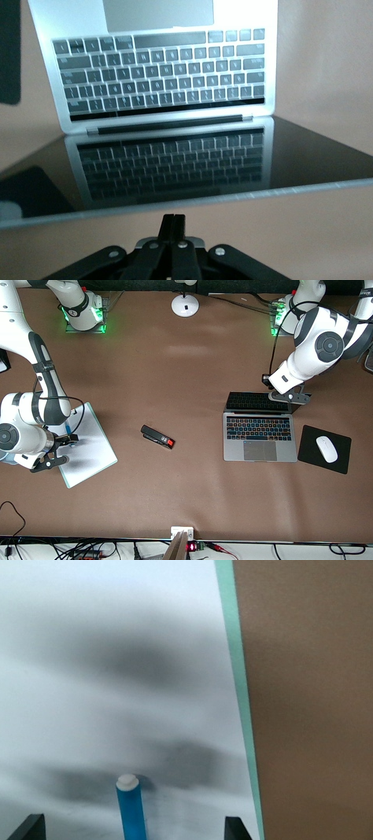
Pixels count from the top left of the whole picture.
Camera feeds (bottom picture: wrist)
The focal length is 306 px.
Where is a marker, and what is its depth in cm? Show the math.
Position in the image: (133, 838)
Opposite edges: (124, 839), (147, 836)
Size in pixels = sqrt((147 - 124)^2 + (839 - 836)^2) = 23 px
Actual size ≈ 1.6 cm
Distance = focal length * actual size / size in pixels = 306 * 1.6 / 23 = 21.3 cm
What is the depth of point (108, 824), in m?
0.221
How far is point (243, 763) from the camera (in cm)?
20.7
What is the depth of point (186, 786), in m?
0.212
